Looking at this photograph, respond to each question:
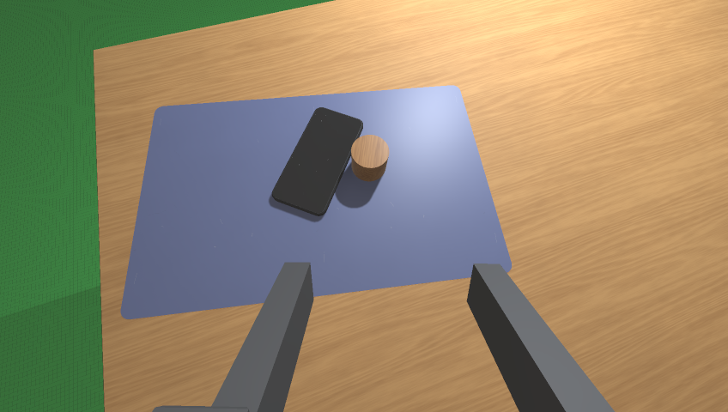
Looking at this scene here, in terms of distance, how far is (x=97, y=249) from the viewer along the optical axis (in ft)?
3.834

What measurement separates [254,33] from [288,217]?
30.3 centimetres

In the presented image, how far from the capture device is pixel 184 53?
0.388 m

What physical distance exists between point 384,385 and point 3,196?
196.8 cm

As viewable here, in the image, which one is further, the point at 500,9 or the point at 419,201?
the point at 500,9

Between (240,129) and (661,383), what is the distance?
0.541 m

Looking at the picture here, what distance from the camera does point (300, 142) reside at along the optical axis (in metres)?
0.334

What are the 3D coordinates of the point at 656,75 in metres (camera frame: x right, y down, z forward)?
(0.441, -0.196, 0.401)

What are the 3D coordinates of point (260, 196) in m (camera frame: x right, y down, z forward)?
(-0.123, -0.012, 0.317)

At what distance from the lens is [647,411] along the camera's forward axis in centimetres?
25.6

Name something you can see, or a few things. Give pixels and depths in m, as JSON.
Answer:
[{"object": "cylinder", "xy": [369, 157], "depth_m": 0.299}, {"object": "phone", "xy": [318, 161], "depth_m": 0.326}]

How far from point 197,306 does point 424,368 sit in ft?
0.785

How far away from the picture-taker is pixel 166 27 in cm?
161.8

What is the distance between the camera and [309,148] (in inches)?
13.07

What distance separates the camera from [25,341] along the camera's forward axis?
3.423 ft

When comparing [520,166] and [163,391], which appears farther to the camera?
[520,166]

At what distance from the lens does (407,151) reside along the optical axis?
34.4 centimetres

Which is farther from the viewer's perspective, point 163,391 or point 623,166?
point 623,166
